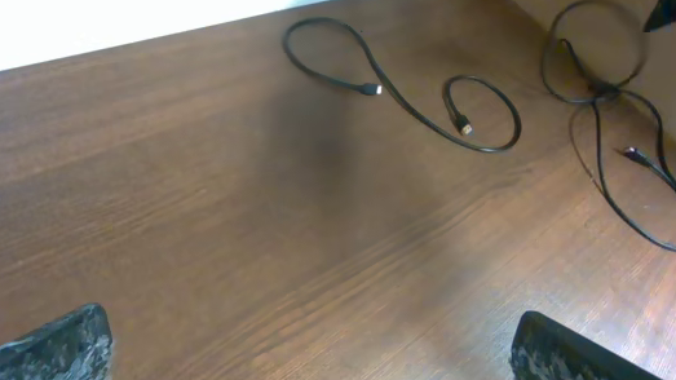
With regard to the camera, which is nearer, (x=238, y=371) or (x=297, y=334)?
(x=238, y=371)

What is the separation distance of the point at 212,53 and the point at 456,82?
1.274 feet

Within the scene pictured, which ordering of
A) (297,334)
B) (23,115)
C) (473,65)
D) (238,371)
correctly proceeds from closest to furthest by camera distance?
1. (238,371)
2. (297,334)
3. (23,115)
4. (473,65)

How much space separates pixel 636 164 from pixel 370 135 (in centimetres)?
48.5

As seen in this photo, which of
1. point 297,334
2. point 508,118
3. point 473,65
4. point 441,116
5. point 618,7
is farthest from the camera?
point 618,7

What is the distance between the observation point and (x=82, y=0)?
0.444 m

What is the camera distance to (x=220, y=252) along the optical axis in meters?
0.418

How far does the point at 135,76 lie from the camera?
499 mm

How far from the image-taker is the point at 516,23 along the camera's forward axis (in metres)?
0.865

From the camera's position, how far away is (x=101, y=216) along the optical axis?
399mm

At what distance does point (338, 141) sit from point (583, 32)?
0.634 m

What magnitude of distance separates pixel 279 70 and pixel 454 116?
270 mm

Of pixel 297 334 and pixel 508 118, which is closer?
pixel 297 334

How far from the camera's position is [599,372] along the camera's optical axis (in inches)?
2.79

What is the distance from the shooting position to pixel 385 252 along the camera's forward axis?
478 millimetres

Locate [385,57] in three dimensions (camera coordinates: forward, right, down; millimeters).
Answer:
(670, 76, -212)

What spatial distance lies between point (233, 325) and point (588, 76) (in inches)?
32.05

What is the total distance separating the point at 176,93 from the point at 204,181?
0.131 meters

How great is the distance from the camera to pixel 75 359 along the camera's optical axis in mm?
79

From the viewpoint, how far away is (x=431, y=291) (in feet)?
1.542

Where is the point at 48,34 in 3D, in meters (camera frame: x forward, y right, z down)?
(0.449, -0.325, -0.175)

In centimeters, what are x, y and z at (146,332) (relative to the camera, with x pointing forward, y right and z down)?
(36.0, -16.7, 12.5)
